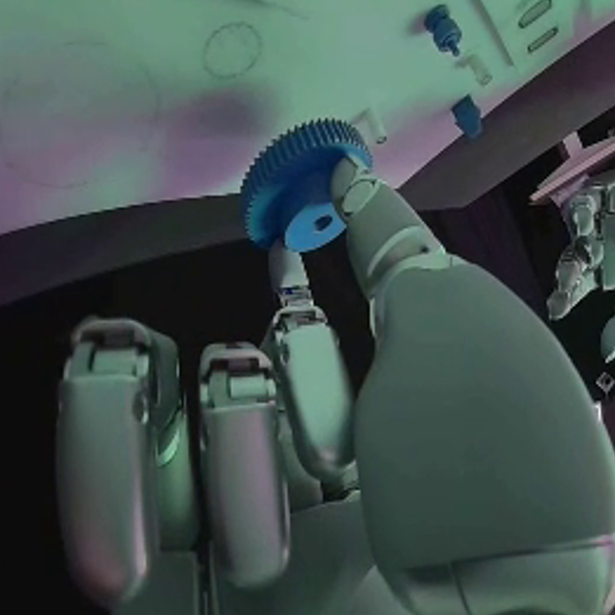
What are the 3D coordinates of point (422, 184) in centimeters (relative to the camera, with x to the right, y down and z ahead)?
(14.7, -13.0, 38.3)

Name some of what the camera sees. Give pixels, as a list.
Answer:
- gear (305, 182)

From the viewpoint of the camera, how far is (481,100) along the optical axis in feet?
0.72

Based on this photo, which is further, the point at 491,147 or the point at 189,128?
the point at 491,147

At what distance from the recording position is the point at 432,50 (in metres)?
0.15

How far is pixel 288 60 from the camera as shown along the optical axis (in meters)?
0.12

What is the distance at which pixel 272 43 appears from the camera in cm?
11.3

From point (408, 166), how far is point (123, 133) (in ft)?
0.85

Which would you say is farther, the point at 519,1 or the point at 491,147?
the point at 491,147

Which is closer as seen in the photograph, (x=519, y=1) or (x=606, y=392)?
(x=519, y=1)

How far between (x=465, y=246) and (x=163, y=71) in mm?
1548

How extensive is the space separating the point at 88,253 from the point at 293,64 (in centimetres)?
15.4

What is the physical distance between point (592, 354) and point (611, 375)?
269 mm

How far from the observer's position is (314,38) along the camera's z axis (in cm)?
11.8

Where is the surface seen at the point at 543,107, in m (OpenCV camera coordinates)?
(0.268, -0.196, 0.277)

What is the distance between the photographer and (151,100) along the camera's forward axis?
11.0 centimetres

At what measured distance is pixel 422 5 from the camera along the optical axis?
0.12m

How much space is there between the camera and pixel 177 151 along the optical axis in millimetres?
145
